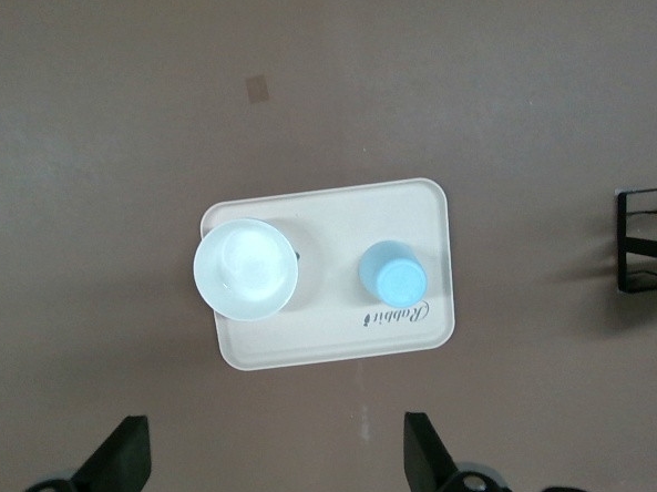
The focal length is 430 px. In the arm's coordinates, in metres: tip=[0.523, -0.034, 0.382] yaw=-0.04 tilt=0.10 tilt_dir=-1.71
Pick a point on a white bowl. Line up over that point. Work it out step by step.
White bowl: at (244, 259)
Going straight down, the gripper lands at: (300, 252)
Gap right in the image ≈ -0.069 m
Gap up in the image ≈ -0.005 m
Image right, in the arm's axes = (cos(yaw), sin(yaw)) = (cos(-0.04), sin(-0.04)) = (0.999, -0.040)
Image up, in the arm's axes = (-sin(yaw), cos(yaw)) = (0.040, 0.999)
Move = gap right * image right + gap up * image up = -0.069 * (0.999, -0.040) + (-0.005) * (0.040, 0.999) = (-0.069, -0.002) m
Goal = tip + move = (0.523, -0.034) + (-0.069, -0.002) = (0.454, -0.036) m
Length of the move = sqrt((-0.069)^2 + (-0.002)^2) = 0.069 m
Lined up already (within 0.02 m)? 0.069 >= 0.02, so no
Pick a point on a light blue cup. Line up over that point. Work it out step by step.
Light blue cup: at (392, 274)
Going straight down, the gripper lands at: (300, 252)
Gap right in the image ≈ 0.099 m
Gap up in the image ≈ -0.010 m
Image right, in the arm's axes = (cos(yaw), sin(yaw)) = (cos(-0.04), sin(-0.04)) = (0.999, -0.040)
Image up, in the arm's axes = (-sin(yaw), cos(yaw)) = (0.040, 0.999)
Move = gap right * image right + gap up * image up = 0.099 * (0.999, -0.040) + (-0.010) * (0.040, 0.999) = (0.099, -0.014) m
Goal = tip + move = (0.523, -0.034) + (0.099, -0.014) = (0.622, -0.048) m
Length of the move = sqrt(0.099^2 + (-0.014)^2) = 0.100 m
Lined up already (within 0.02 m)? 0.100 >= 0.02, so no
